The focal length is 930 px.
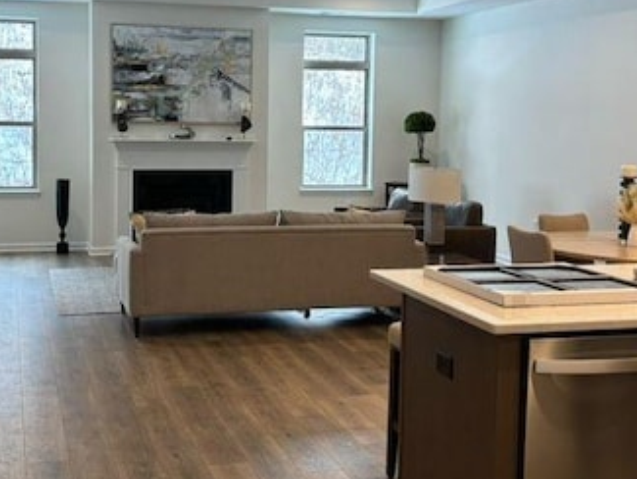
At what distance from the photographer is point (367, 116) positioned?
10.9 meters

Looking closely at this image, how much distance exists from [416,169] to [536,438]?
4.37 m

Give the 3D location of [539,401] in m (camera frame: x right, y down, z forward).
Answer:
(0.65, 0.47, 2.79)

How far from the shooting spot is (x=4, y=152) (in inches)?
384

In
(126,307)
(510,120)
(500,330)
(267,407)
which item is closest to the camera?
(500,330)

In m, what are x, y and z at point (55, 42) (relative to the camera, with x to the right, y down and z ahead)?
(-2.82, -2.12, 9.72)

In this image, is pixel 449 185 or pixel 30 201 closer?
pixel 449 185

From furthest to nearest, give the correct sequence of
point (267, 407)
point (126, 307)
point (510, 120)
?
point (510, 120), point (126, 307), point (267, 407)

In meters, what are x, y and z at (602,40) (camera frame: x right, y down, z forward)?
(2.45, -1.72, 8.00)

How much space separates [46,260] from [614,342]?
7402 millimetres

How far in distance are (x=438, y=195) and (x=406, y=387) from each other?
3.59 m

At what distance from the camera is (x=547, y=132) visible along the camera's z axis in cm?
882

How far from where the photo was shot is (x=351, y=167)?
1095 centimetres

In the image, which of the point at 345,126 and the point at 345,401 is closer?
the point at 345,401

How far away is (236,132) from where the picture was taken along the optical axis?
992 centimetres

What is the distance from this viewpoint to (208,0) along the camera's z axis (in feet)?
31.0

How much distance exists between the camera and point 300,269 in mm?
6266

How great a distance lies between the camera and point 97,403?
472 centimetres

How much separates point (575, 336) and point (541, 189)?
20.9 feet

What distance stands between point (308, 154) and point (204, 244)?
4.93 m

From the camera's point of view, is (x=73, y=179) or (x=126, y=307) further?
(x=73, y=179)

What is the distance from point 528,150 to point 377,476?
19.2 feet

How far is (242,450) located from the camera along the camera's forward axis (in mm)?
4161
